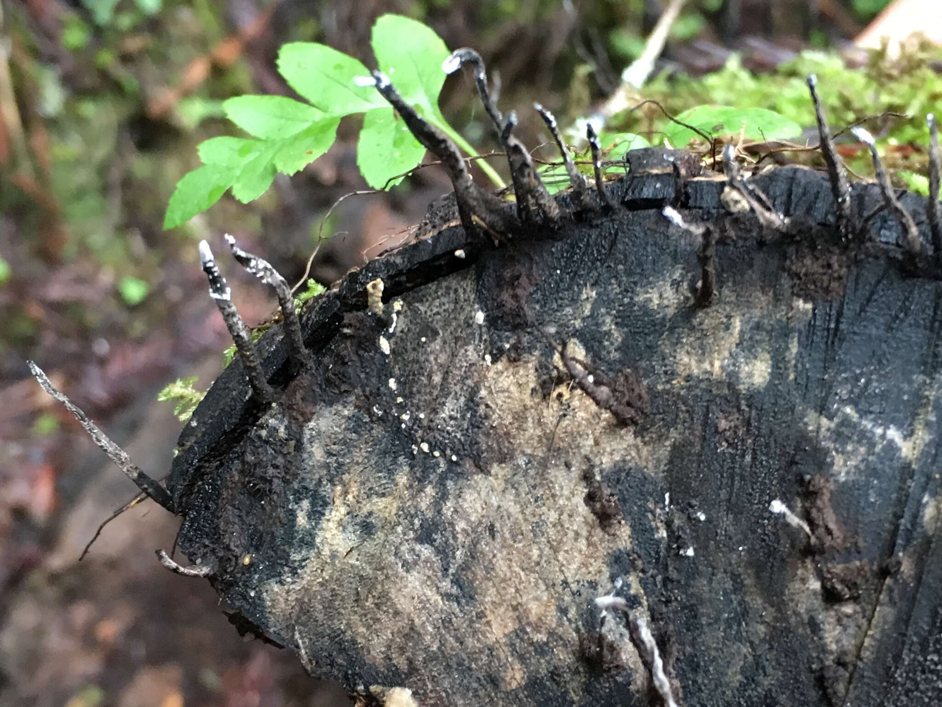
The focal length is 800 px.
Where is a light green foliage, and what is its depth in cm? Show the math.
Position in the image: (319, 117)
Endpoints: (167, 207), (446, 55)
Size in the image = sqrt((446 - 167)^2 + (207 - 55)^2) = 318 px
Actual size ≈ 6.8 cm
Depth = focal length * actual size / size in the image = 800 * 6.8 / 318 = 17.1 cm
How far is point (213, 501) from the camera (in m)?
0.131
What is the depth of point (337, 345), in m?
0.131
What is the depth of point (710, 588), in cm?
12.0
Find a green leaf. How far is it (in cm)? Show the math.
Position in the image: (731, 124)
Endpoints: (664, 127), (800, 125)
Size in the image = sqrt((800 - 664)^2 + (127 - 125)^2) = 136 px
Actual size ≈ 2.7 cm
Depth = focal length * actual size / size in the image = 800 * 2.7 / 136 = 15.9 cm
